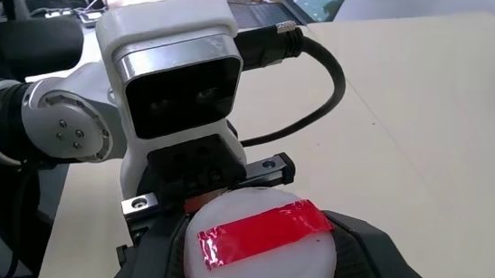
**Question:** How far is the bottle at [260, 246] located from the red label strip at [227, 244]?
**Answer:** around 0.7 centimeters

